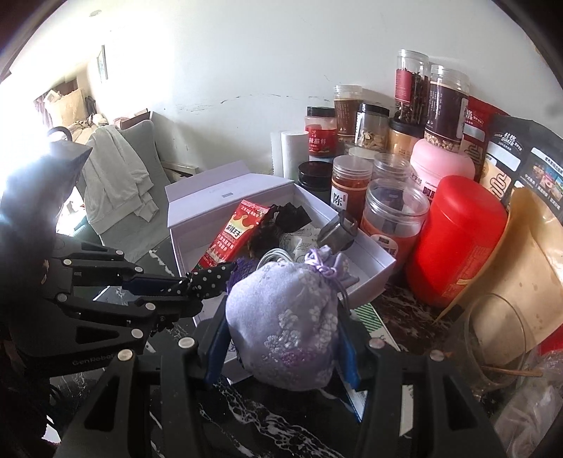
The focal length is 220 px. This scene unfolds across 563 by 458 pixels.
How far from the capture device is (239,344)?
0.297 ft

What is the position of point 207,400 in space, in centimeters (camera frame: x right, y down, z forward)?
(-7.7, 16.4, 17.4)

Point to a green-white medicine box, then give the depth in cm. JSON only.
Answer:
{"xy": [373, 317], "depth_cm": 16.5}

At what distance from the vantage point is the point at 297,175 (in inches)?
15.78

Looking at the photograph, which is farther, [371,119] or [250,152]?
[250,152]

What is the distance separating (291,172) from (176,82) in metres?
0.695

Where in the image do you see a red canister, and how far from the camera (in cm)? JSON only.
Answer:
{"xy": [457, 243], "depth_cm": 16.9}

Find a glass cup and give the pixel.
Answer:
[493, 338]

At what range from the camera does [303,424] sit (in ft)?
0.509

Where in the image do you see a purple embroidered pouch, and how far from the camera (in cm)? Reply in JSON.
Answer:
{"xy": [285, 317], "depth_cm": 8.7}

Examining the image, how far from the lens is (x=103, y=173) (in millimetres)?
626

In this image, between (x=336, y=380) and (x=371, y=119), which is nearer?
(x=336, y=380)

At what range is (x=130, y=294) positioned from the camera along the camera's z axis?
27.7cm

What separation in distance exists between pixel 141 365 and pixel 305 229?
25.3cm

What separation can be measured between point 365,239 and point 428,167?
13.6 centimetres

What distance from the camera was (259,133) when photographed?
1.822 feet

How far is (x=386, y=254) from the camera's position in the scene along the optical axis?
9.27 inches

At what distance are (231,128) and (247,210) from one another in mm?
458

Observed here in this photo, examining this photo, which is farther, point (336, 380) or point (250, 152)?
point (250, 152)

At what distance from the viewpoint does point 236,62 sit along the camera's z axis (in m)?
0.439

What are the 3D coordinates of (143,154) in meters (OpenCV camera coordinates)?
(-0.607, -0.391, 0.759)
